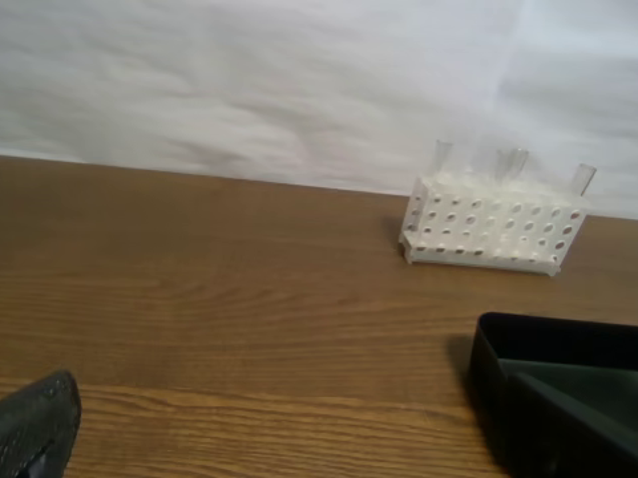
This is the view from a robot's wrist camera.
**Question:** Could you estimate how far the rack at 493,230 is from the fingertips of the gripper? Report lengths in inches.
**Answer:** 17 in

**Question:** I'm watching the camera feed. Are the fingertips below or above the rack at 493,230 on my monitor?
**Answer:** below

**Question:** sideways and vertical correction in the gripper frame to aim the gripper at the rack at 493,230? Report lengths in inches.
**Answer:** 9 in right, 5 in down

